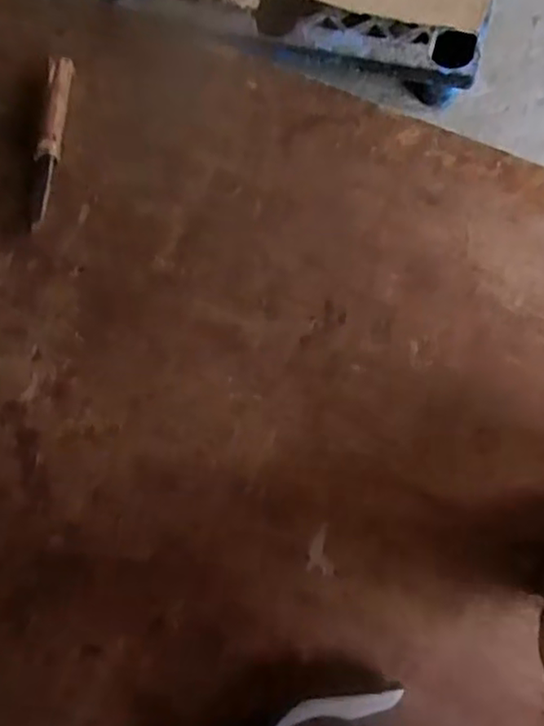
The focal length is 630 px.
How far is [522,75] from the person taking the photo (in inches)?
62.40

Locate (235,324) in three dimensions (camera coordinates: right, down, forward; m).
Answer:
(-0.032, -0.033, 0.543)

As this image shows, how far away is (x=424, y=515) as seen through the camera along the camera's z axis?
48.3 centimetres

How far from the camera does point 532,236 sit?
1.854 feet

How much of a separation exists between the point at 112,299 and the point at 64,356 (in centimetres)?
6.5

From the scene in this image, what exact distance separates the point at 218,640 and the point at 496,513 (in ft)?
0.75

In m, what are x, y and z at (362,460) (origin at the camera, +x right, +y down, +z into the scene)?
(0.071, 0.076, 0.497)

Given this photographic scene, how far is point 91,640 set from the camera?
460 millimetres

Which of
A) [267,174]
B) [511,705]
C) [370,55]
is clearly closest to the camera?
[511,705]

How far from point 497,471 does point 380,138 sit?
32.3 cm

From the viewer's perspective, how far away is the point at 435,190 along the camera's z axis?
0.58m

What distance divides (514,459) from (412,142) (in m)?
0.30

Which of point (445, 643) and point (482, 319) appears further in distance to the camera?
point (482, 319)

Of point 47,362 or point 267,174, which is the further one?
point 267,174

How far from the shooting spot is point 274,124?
1.989 feet

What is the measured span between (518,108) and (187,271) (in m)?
1.25

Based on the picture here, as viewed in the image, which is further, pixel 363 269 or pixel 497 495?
pixel 363 269

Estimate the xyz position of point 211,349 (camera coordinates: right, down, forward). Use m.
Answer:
(-0.051, -0.012, 0.536)

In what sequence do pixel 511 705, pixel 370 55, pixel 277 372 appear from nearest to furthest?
pixel 511 705
pixel 277 372
pixel 370 55

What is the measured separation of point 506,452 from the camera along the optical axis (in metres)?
0.50

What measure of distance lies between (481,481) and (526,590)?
8.3cm

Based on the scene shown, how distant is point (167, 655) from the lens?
0.46m

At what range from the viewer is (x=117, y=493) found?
49.9 centimetres
